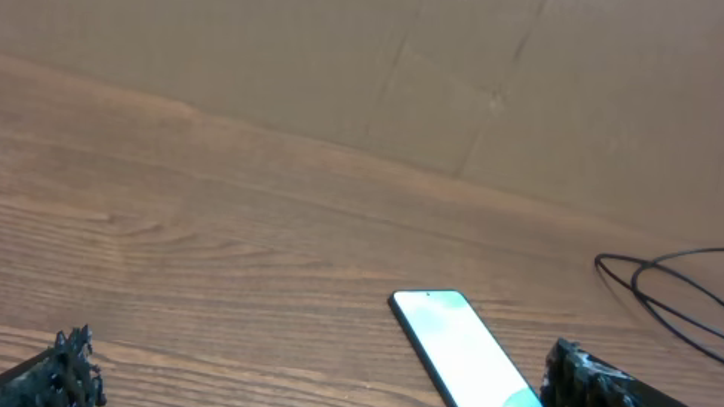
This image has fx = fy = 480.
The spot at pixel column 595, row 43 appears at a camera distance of 24.8 inches.
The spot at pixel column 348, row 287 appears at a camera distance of 15.8 inches.
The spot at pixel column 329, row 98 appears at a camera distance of 24.2 inches.
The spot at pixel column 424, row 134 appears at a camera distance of 26.0 inches.
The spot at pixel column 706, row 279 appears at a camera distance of 27.6 inches.
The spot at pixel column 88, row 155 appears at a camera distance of 16.5 inches.
